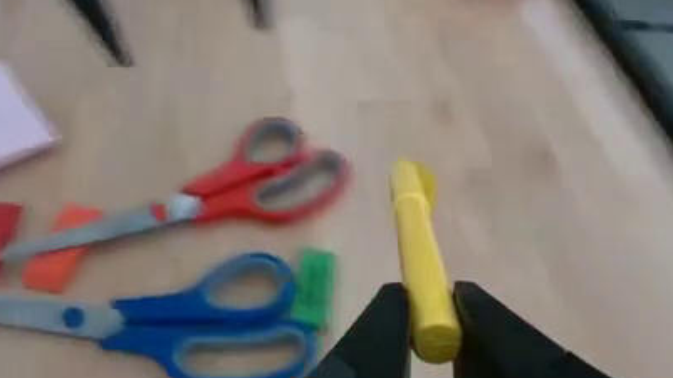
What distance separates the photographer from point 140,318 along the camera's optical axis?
0.881 feet

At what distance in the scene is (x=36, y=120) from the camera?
33.5 cm

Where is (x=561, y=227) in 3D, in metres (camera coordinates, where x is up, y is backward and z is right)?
(-0.026, -0.352, 0.150)

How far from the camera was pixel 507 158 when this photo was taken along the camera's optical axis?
0.39m

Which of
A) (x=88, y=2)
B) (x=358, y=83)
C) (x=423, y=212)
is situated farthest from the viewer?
(x=358, y=83)

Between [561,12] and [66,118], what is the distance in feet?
1.46

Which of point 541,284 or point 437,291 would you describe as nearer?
point 437,291

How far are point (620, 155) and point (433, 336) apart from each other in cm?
37.9

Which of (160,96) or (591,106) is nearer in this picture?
(160,96)

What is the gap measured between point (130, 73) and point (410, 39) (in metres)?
0.22

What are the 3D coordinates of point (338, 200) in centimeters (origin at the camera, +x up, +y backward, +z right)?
(-0.8, -34.1, 0.2)

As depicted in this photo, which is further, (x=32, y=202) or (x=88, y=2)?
(x=32, y=202)

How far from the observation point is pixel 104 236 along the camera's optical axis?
295mm

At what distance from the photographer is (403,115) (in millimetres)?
399

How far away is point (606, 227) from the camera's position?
35.8cm

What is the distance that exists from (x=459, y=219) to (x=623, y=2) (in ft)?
8.03

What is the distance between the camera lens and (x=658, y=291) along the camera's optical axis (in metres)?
0.33

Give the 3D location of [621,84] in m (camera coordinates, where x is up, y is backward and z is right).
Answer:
(0.092, -0.464, 0.251)

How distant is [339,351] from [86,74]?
0.36 meters

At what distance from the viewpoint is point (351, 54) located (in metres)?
0.43

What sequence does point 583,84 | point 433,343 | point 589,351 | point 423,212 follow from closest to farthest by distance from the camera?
point 433,343, point 423,212, point 589,351, point 583,84

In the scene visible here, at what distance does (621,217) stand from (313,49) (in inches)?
10.24

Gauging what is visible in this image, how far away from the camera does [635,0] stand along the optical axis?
2346mm
